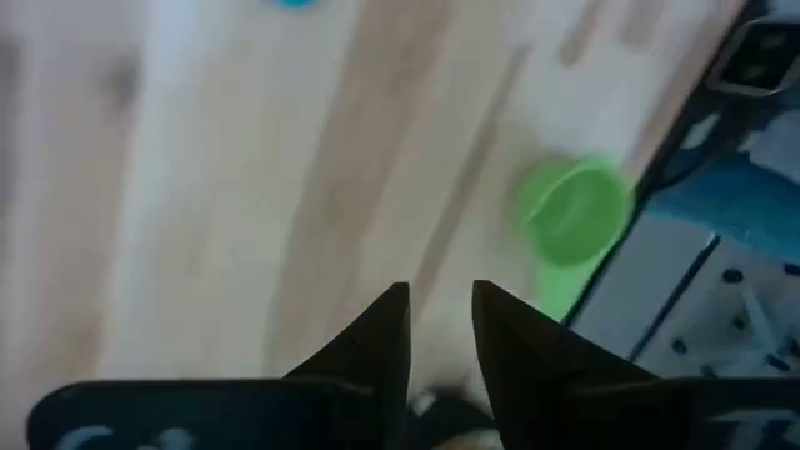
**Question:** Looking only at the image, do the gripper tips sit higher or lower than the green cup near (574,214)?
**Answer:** lower

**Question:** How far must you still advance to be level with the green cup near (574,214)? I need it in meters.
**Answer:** 0.178m

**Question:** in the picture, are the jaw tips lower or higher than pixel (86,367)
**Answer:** higher

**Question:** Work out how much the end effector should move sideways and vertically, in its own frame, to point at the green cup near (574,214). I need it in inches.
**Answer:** 4.4in to the right and 1.3in down

